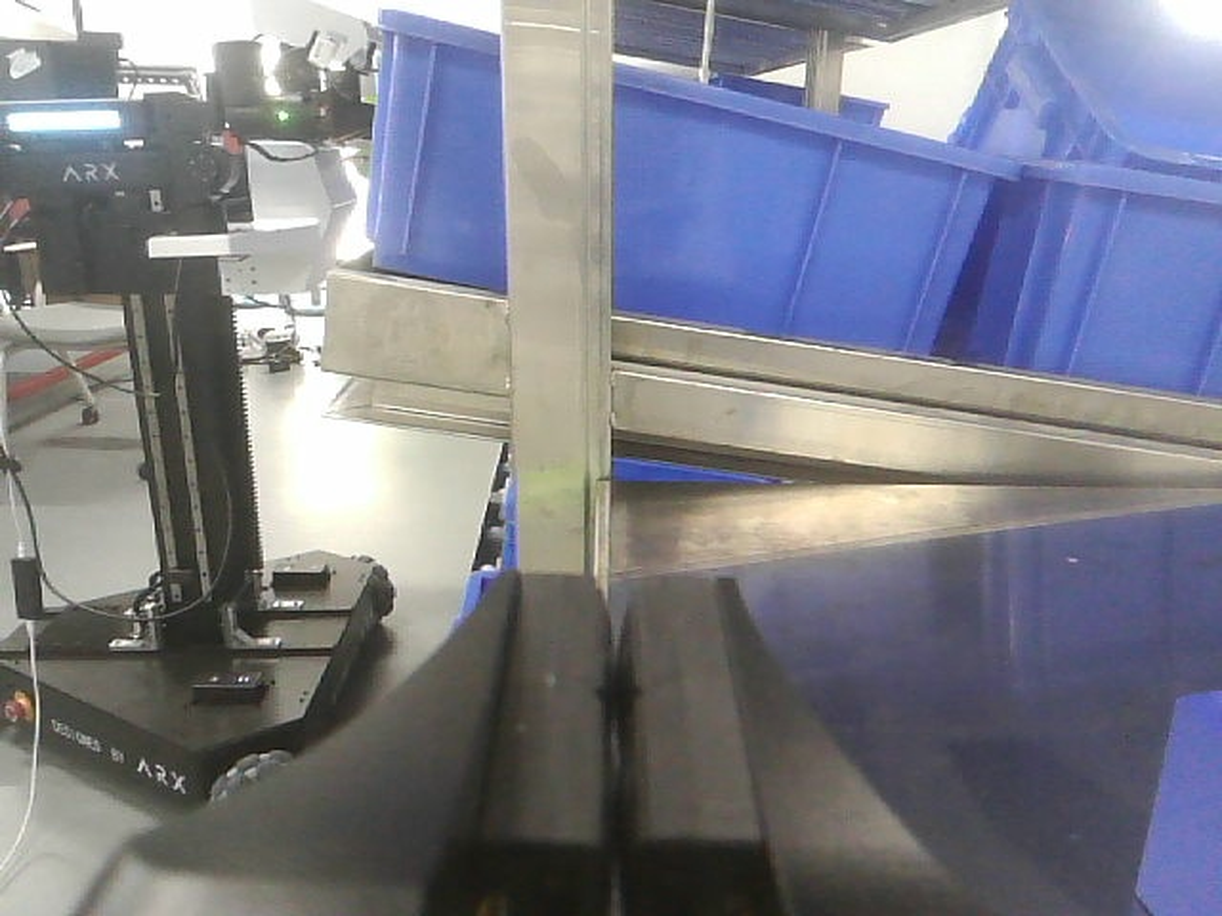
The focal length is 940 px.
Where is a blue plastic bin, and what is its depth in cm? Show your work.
Location: (1100, 287)
Opposite edges: (1087, 377), (1115, 167)
Size in pixels = √((1115 - 1087)² + (377 - 167)²) = 212 px
Real size ≈ 14.5 cm
Depth = focal length × real size / size in pixels = 940 × 14.5 / 212 = 64.3 cm
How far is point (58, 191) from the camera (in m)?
1.061
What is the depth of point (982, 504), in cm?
59.1
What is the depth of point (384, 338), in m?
0.611
